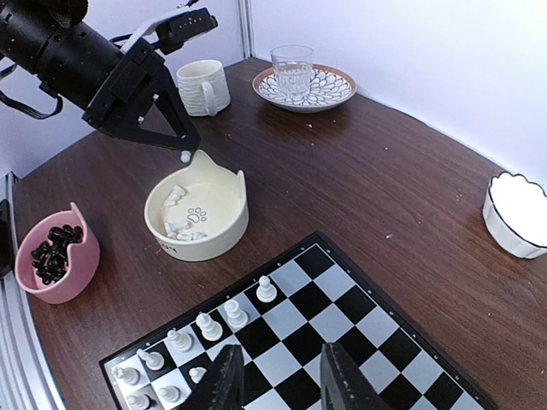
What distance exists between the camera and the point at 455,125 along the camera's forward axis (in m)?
0.476

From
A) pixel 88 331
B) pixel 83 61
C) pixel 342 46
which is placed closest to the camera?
pixel 83 61

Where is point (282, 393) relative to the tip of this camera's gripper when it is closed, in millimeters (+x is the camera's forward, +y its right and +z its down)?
(119, 2, 108)

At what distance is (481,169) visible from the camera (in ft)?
1.362

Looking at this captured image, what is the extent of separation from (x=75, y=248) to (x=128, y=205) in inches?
4.91

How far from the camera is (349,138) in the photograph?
0.471m

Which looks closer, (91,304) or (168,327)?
(168,327)

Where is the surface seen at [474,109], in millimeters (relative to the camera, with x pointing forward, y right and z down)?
(430, 362, -171)

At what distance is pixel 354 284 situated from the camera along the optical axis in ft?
0.918

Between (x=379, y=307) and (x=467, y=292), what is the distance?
121 mm

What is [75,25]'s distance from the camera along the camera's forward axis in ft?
0.479

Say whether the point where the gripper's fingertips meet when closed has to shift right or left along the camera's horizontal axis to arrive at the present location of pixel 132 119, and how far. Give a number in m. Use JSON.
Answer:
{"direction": "left", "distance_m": 0.109}

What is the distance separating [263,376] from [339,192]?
0.253m

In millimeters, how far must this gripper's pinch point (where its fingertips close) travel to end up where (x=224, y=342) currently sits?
177

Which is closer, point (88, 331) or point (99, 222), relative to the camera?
point (88, 331)

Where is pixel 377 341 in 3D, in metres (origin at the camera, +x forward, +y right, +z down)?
(0.237, 0.092, 0.128)

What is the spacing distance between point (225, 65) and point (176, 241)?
0.650 meters

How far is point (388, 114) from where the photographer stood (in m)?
0.529

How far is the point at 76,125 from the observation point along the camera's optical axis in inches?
21.02

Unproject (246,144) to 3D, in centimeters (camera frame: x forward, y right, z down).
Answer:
(46.8, -5.1, -9.5)

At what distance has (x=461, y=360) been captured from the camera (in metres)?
0.225

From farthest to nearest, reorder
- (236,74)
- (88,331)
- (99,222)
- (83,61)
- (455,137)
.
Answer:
(236,74) → (455,137) → (99,222) → (88,331) → (83,61)

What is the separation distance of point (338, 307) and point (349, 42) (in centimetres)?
53.8

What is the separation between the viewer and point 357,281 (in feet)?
0.923

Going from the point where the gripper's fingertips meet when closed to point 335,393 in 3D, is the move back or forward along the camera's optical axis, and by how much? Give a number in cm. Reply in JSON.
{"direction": "back", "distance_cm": 1.7}

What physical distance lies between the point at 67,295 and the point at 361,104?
597 millimetres

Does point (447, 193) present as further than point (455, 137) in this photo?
No
